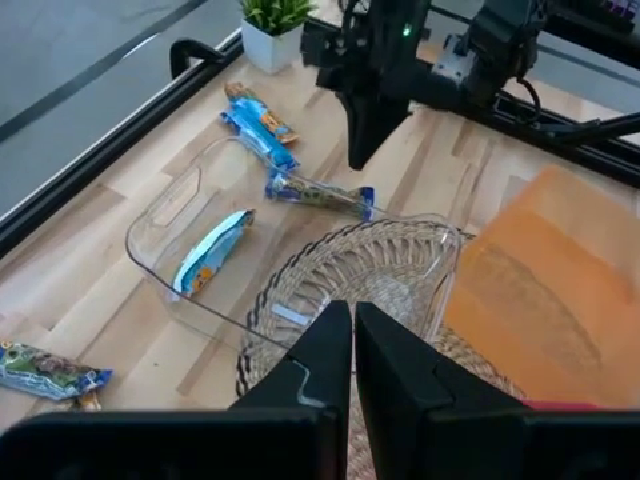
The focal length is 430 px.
The point at (610, 122) appears at a camera distance of 0.598 m.
Seen from the camera, of the point at (76, 20) and the point at (566, 215) the further one is the point at (76, 20).
The point at (135, 79) appears at a camera distance of 1.866 m.
Of the point at (450, 246) and the point at (271, 320), nearest the camera position is the point at (271, 320).
Measured from the camera, the point at (59, 176) is 0.480 m away.
